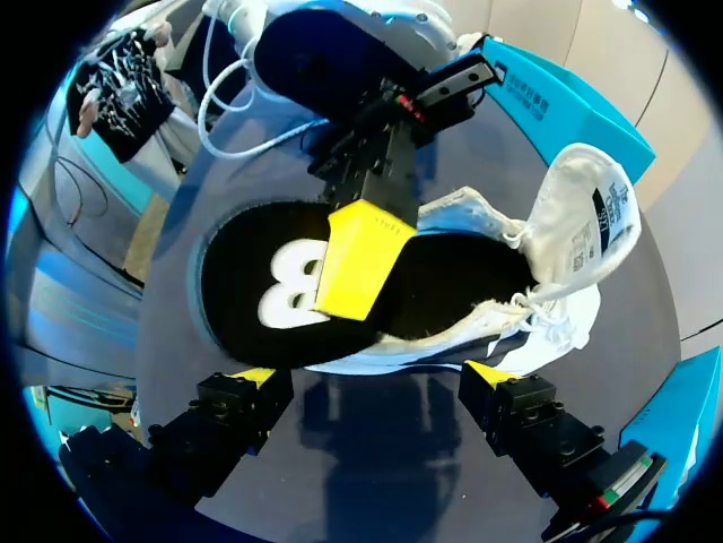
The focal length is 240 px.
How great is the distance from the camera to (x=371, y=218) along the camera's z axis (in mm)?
73

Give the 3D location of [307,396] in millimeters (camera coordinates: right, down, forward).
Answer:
(-60, 102, 181)

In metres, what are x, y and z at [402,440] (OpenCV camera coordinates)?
(0.021, 0.136, 0.165)

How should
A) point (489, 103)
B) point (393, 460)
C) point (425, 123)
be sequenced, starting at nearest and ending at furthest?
point (425, 123) → point (393, 460) → point (489, 103)

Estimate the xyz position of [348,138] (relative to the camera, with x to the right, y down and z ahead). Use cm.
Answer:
(-1.5, -7.3, 10.9)

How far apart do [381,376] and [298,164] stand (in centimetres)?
27.8

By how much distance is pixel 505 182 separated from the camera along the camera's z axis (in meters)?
0.267

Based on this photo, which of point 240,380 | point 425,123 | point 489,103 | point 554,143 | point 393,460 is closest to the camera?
point 240,380

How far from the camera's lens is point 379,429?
17.0 cm

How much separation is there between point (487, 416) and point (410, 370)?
0.380ft

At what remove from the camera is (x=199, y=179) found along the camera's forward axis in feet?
0.971

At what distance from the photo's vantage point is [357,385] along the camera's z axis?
0.185 metres

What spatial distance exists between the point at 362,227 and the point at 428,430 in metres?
0.179

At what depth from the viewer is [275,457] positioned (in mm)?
156

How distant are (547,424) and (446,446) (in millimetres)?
151

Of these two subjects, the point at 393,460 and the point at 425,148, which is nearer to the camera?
the point at 393,460

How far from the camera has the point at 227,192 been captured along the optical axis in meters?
0.274

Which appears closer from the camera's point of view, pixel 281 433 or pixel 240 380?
pixel 240 380

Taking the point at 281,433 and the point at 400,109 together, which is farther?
the point at 281,433

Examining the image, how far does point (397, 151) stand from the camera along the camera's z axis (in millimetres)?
81

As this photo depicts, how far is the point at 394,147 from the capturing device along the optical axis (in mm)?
81

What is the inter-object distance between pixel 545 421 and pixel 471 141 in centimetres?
36.7

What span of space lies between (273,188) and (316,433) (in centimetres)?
28.1
